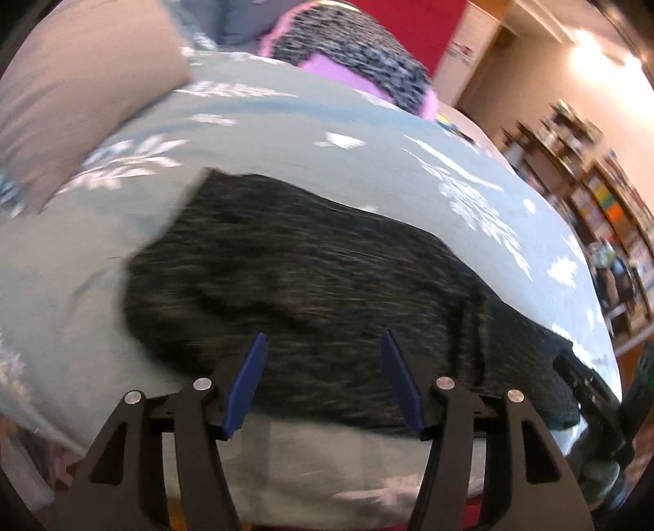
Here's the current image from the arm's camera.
Operator: Give the pixel coordinates of a grey-blue bedspread.
Robot: (327, 163)
